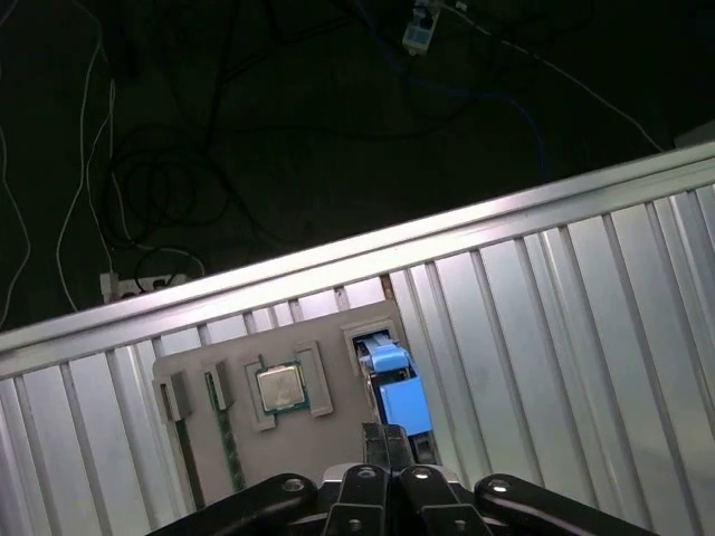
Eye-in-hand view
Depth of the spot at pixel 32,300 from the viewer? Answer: 119.9cm
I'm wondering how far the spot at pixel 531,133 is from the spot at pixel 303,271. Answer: 108.5cm
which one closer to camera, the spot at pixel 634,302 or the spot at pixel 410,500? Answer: the spot at pixel 410,500
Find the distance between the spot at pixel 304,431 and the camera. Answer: 35.9cm
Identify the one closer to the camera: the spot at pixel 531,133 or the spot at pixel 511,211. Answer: the spot at pixel 511,211
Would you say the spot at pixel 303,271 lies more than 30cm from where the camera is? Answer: yes
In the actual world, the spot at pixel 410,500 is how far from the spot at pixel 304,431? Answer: 27.4cm
